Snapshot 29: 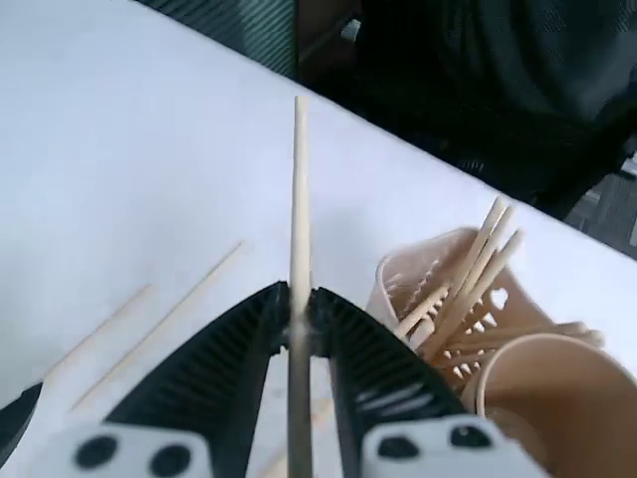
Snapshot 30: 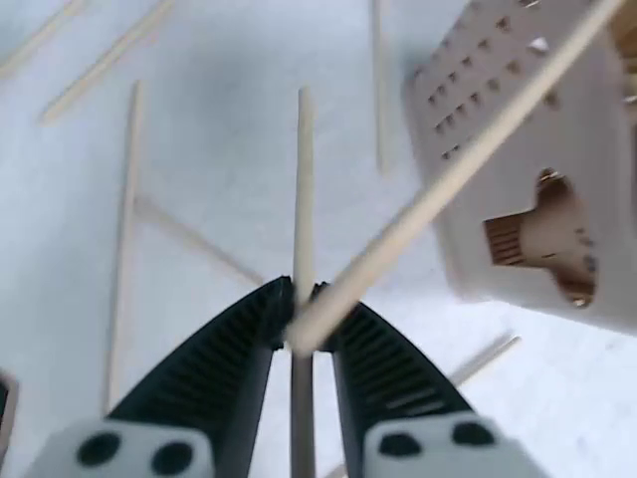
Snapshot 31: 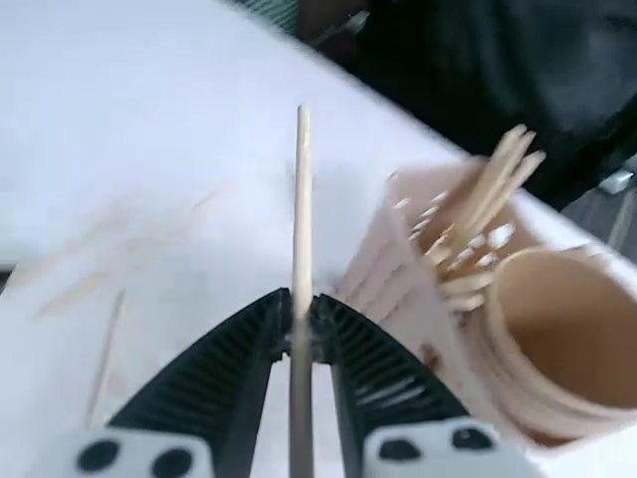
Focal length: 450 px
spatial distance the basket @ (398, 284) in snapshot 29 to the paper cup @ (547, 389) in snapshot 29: 9.6 cm
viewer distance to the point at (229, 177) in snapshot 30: 26.8 cm
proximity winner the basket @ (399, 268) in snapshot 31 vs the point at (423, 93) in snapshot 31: the basket @ (399, 268) in snapshot 31
